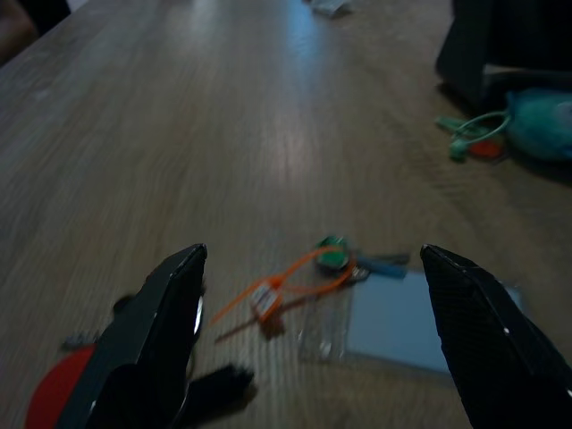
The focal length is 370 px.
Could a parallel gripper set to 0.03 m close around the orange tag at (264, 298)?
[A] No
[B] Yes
B

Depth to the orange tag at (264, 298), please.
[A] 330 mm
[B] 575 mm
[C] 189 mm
C

